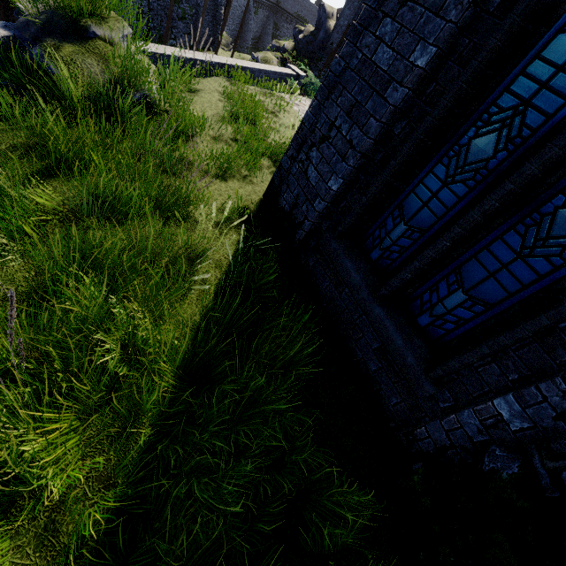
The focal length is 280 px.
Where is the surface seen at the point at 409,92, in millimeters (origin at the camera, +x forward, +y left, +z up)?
(2973, -1333, 2002)

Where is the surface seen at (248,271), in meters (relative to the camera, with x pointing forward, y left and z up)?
(4.06, 0.49, 0.16)

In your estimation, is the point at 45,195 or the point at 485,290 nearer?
the point at 485,290

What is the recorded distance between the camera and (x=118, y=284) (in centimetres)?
290

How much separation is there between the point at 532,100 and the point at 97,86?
220 inches

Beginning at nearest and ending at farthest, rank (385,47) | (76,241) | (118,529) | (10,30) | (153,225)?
(118,529), (76,241), (385,47), (153,225), (10,30)

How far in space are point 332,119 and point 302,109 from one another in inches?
354

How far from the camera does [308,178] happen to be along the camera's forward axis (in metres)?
4.12

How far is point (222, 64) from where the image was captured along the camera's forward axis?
405 inches

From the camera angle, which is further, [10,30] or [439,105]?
[10,30]

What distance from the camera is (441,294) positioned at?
305 cm

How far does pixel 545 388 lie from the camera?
2189 millimetres

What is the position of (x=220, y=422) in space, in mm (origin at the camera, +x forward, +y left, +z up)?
(2602, 573, -1280)

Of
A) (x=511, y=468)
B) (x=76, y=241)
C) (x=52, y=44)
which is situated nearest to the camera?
(x=511, y=468)

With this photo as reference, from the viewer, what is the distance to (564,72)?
223 cm

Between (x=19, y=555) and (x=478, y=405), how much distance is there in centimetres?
359

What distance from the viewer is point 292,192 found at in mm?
4414

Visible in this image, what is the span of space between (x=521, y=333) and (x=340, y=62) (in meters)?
3.86

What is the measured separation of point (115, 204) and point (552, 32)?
4.56 metres

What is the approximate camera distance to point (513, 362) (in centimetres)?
250

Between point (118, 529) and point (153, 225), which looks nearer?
point (118, 529)

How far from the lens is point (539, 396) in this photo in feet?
7.25

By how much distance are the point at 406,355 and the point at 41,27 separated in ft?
24.5
